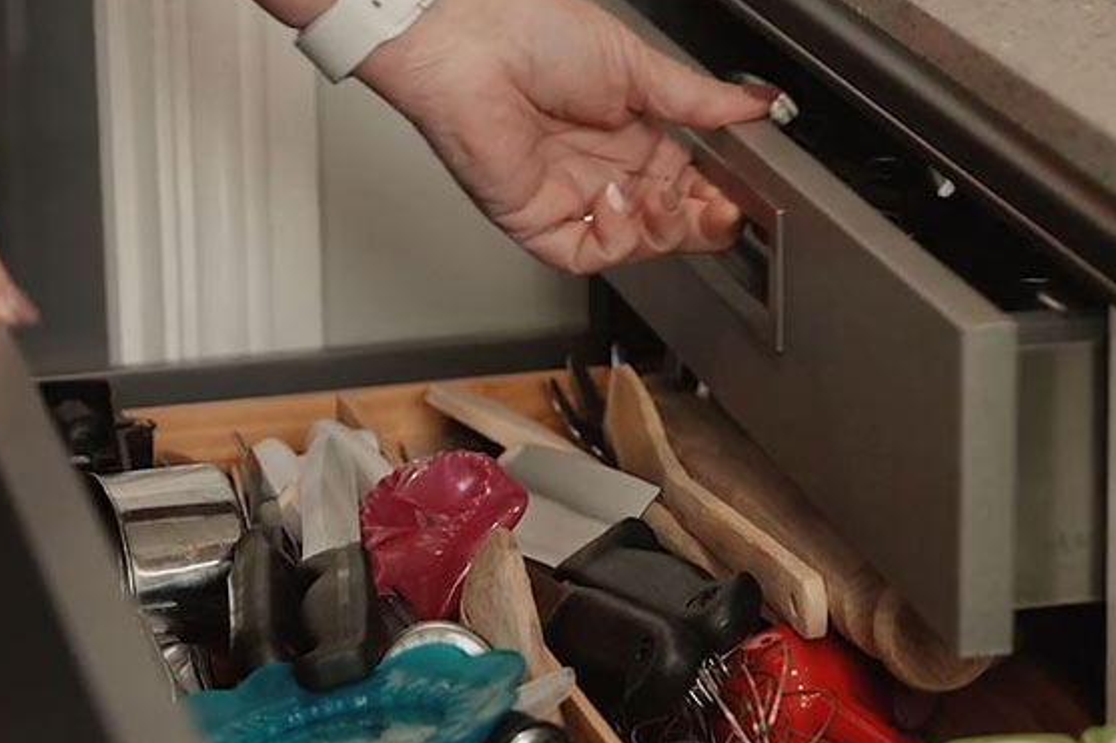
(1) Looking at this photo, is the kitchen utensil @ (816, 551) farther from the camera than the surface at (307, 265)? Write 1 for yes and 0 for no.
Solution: 0
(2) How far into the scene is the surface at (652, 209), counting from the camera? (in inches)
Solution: Estimated at 93.9 in.
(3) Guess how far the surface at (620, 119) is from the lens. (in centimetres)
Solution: Roughly 236.3 cm.
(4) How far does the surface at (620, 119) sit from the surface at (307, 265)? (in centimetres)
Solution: About 60.4 cm.
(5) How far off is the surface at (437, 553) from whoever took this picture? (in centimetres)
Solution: 244.5 cm, roughly.
